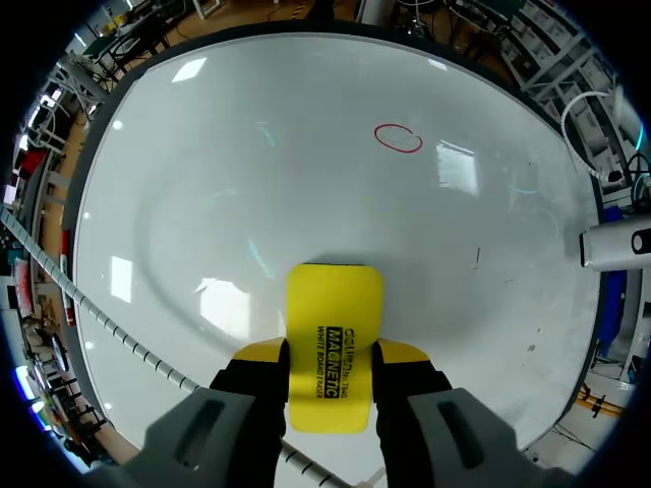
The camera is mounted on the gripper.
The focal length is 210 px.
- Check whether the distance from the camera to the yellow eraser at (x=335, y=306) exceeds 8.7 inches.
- No
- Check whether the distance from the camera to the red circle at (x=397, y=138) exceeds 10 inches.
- No
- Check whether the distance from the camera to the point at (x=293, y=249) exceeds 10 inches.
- No
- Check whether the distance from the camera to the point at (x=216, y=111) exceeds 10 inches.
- No
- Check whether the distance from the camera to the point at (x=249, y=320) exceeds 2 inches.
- Yes
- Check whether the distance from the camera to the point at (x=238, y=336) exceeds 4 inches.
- Yes
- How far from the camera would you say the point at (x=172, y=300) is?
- 4.9 inches
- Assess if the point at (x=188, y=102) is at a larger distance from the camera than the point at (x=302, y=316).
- Yes
